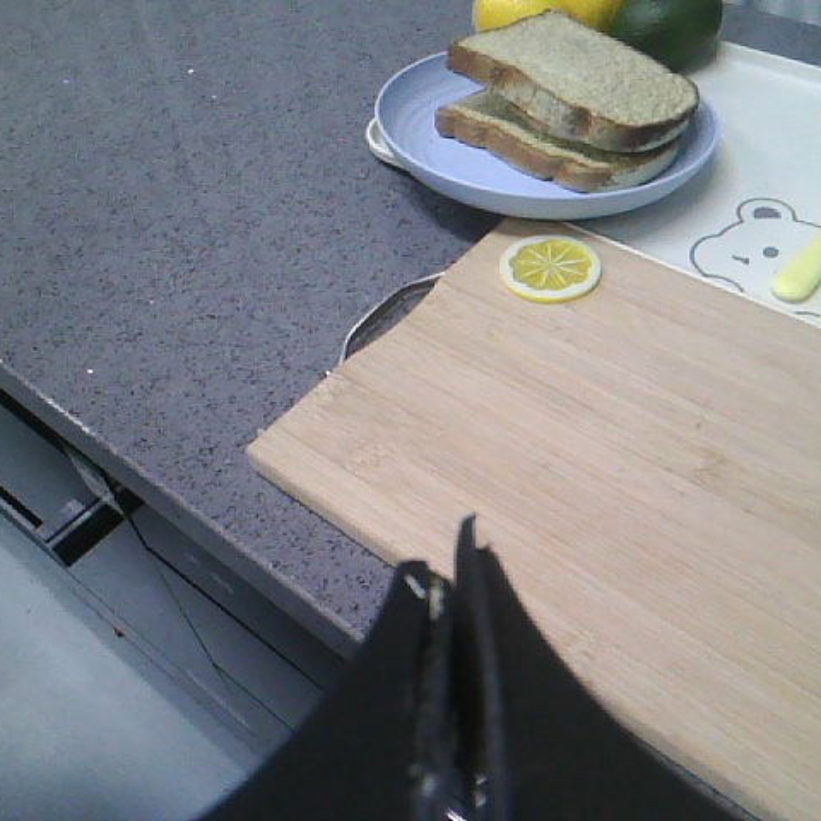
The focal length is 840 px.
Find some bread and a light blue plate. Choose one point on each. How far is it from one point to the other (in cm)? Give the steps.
Bread: at (601, 94), depth ≈ 51.8 cm
Light blue plate: at (407, 124), depth ≈ 58.0 cm
Gap in the image plane ≈ 12.0 cm
Depth gap = 58.0 − 51.8 = 6.2 cm
Distance = √(gap in the image plane² + depth gap²) = √(12.0² + 6.2²) = 13.5 cm
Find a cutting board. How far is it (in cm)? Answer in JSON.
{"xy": [726, 500], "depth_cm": 37.8}
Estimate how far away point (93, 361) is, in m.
0.478
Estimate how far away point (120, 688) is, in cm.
124.7
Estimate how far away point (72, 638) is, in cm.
130.6
